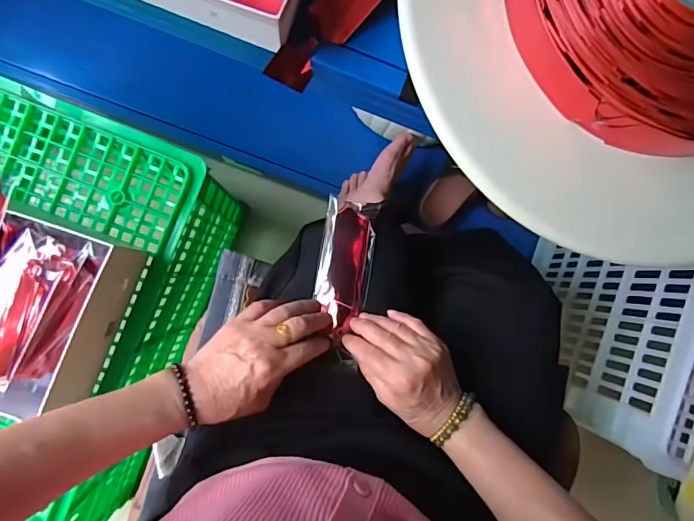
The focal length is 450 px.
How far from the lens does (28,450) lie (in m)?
0.294

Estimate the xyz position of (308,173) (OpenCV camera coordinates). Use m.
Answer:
(-0.079, -0.176, 0.921)

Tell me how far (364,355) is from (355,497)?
0.129m

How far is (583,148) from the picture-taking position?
341 mm

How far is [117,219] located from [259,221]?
1.402 ft

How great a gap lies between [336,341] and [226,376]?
0.383 ft

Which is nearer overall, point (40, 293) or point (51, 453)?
point (51, 453)

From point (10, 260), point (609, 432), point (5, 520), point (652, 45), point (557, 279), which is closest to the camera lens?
point (5, 520)

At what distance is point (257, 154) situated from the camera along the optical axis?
2.955 feet

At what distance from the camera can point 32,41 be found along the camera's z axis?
32.86 inches

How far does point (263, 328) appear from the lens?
391mm

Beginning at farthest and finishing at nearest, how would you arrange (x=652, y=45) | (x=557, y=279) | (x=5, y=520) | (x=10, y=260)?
(x=557, y=279) > (x=10, y=260) > (x=652, y=45) > (x=5, y=520)

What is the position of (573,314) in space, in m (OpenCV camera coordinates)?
(0.365, 0.087, 0.732)

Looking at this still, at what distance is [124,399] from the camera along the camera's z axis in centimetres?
33.9

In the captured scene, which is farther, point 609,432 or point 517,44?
point 609,432

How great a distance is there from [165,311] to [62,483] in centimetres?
40.4

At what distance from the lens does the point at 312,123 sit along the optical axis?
0.875m

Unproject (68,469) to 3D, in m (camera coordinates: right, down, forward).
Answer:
(-0.189, 0.142, 0.309)

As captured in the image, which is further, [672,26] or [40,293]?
[40,293]

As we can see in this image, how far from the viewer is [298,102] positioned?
85.6 centimetres

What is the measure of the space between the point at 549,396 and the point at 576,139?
28.3 centimetres

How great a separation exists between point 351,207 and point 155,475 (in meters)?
0.361

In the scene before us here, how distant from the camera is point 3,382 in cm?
47.1
